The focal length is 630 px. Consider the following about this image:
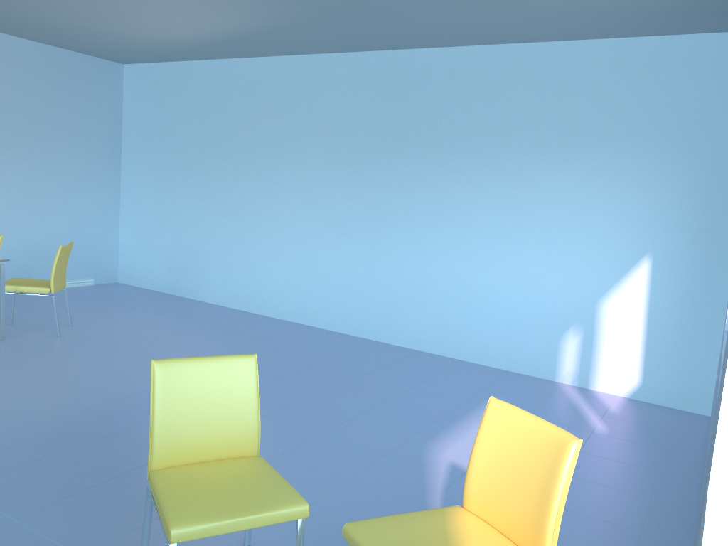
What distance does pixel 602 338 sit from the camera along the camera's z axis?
4.44 m

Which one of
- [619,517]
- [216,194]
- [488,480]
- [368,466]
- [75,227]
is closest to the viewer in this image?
[488,480]

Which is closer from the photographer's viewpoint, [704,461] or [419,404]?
[704,461]

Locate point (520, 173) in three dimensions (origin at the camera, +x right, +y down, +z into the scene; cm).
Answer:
(119, -76, 480)

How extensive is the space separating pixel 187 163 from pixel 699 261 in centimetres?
490

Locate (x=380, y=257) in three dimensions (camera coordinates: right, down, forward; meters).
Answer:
(0.14, -0.13, 5.40)

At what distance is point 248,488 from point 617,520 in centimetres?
163

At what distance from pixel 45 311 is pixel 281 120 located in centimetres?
276

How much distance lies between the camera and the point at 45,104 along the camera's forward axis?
6412mm

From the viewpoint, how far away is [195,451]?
6.62ft

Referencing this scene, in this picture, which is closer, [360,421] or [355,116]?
[360,421]

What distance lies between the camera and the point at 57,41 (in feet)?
20.2

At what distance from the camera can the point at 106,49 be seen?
6.35 m

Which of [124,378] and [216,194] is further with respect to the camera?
[216,194]

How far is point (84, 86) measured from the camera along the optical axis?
6758 millimetres

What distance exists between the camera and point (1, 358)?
4169 mm

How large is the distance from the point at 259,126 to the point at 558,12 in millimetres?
3066

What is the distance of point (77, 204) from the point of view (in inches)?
270

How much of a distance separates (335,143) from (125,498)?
151 inches

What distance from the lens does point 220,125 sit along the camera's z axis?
6358mm

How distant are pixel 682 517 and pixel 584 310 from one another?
1.99 metres

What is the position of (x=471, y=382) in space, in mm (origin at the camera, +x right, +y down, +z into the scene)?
(758, 773, 4436)

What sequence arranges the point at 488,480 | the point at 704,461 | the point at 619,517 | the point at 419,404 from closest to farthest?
the point at 488,480, the point at 619,517, the point at 704,461, the point at 419,404
